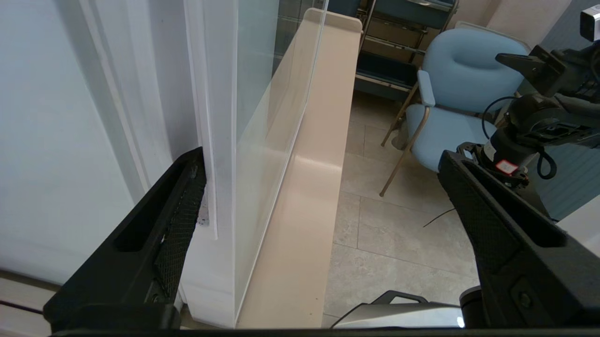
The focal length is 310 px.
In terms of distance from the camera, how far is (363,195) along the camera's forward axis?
153.9 centimetres

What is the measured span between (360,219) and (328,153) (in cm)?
100.7

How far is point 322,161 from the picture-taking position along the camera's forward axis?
477 millimetres

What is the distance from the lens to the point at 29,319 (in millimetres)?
250

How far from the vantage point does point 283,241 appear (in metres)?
0.366

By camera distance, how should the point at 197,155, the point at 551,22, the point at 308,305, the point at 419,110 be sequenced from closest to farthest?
the point at 197,155 → the point at 308,305 → the point at 419,110 → the point at 551,22

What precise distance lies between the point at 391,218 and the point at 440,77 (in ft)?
2.426

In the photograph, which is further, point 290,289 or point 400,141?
point 400,141

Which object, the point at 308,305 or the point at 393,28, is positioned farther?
the point at 393,28

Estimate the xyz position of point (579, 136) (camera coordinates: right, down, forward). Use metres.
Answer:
(0.502, -0.062, 0.548)

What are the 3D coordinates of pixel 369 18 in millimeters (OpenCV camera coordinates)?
(390, -880, 1745)

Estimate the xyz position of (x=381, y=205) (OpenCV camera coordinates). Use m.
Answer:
(0.400, 0.172, 1.526)

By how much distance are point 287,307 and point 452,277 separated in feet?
4.233

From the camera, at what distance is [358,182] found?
1597mm

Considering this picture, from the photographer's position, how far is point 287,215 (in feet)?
1.293

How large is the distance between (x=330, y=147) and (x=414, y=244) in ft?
3.601

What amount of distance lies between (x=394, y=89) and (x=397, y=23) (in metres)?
0.405

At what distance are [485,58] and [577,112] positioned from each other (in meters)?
1.089

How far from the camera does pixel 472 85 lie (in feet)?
4.922

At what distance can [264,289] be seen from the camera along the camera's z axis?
321 mm

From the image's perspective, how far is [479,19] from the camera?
194.2cm

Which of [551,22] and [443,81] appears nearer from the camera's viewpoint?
[443,81]

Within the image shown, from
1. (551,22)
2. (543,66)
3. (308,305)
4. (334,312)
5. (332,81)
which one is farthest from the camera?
(551,22)
